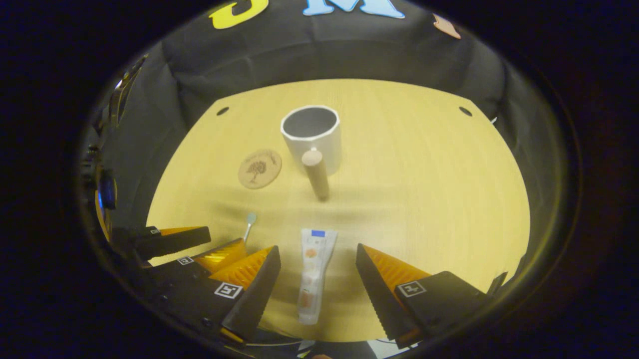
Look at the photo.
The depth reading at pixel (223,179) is eleven inches.
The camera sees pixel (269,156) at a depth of eleven inches.
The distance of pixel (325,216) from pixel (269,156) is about seven inches.
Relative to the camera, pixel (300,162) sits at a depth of nine inches.
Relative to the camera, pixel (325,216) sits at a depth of nine inches.
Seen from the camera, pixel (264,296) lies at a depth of three inches.
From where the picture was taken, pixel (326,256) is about seven inches away.
